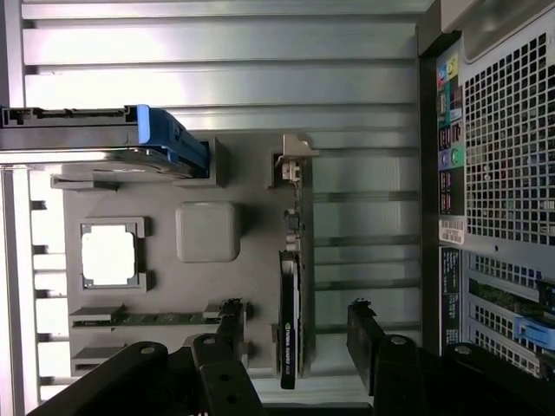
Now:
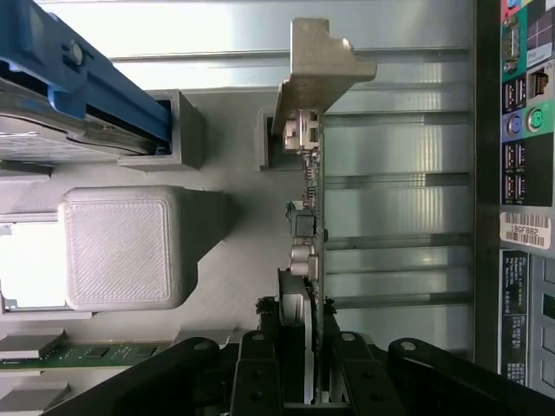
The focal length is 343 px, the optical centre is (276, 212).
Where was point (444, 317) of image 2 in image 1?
[402, 297]
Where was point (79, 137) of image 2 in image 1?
[164, 171]
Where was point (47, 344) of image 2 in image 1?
[114, 311]
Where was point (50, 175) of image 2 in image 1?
[117, 190]
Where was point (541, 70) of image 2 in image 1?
[457, 124]
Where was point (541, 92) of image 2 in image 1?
[457, 138]
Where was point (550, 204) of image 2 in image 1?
[463, 214]
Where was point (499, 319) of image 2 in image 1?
[440, 297]
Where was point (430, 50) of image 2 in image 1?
[390, 103]
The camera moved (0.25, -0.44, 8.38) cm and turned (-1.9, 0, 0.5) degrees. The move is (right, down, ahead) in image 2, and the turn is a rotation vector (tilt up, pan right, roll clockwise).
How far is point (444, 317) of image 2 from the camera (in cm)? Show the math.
Same point in image 1: (402, 297)
Lens distortion: small
With the camera's turn undone = (402, 297) rotated by (1.9, 0, -0.5) degrees = (402, 284)
Disparity in x = 402 - 444 = -42 px
Pixels from centre = 402 - 276 = 126 px
Depth = (focal length * move right - pixels from centre * move ahead) / disparity = (343 * 0.25 - 126 * 8.38) / (-42) = (85.75 - 1055.88) / (-42) = -970.13 / (-42) = 23.1 cm
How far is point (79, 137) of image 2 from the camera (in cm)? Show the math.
Same point in image 1: (164, 171)
Lens distortion: small
With the camera's turn undone = (164, 171) rotated by (1.9, 0, -0.5) degrees = (163, 160)
Disparity in x = 163 - 79 = 84 px
Pixels from centre = 163 - 276 = -113 px
Depth = (focal length * move right - pixels from centre * move ahead) / disparity = (343 * 0.25 - (-113) * 8.38) / 84 = (85.75 - (-946.94)) / 84 = 1032.69 / 84 = 12.3 cm
